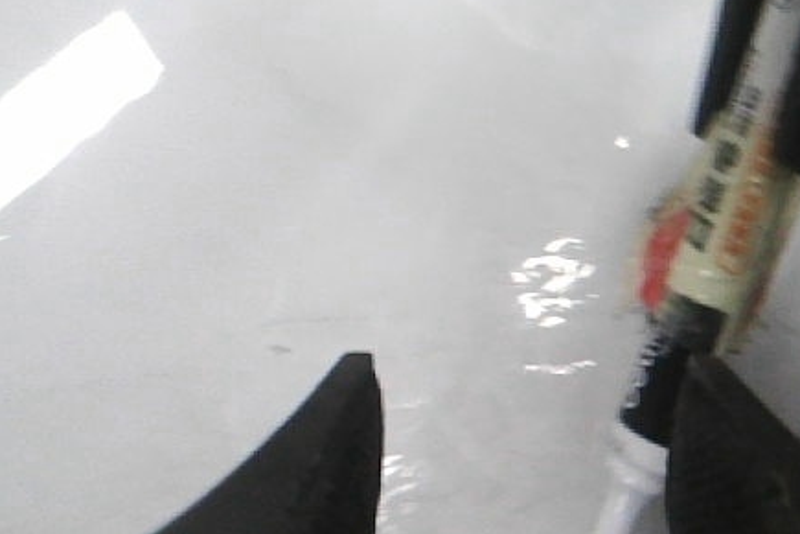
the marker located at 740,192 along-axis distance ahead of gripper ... 4.8cm
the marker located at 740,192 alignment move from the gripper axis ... 3.8cm to the right / 1.1cm up
